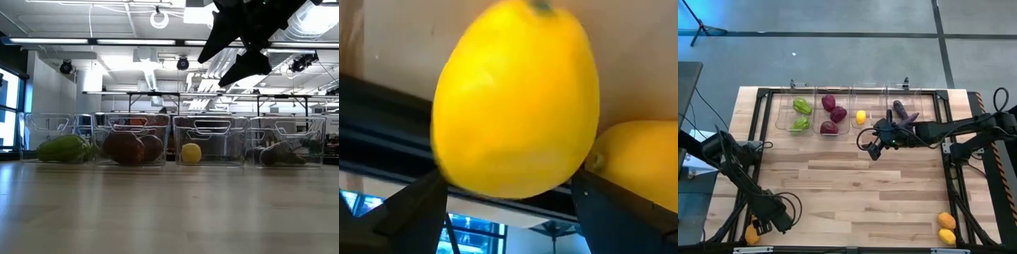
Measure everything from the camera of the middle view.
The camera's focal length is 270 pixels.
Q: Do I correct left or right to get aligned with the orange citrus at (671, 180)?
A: Right
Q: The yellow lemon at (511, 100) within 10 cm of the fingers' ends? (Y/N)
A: Y
